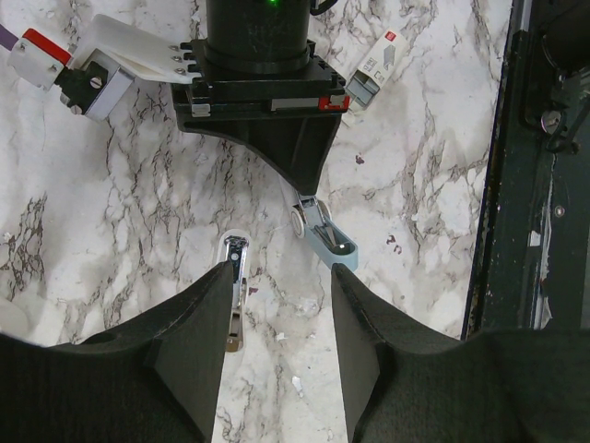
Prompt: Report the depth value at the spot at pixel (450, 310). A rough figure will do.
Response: 0.35 meters.

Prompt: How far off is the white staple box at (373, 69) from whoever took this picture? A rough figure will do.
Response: It's about 0.33 meters away.

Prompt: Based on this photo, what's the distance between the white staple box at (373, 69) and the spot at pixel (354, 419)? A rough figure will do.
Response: It comes to 0.31 meters.

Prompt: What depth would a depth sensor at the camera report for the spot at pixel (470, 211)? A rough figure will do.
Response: Depth: 0.36 meters.

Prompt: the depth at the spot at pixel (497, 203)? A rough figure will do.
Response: 0.37 meters.

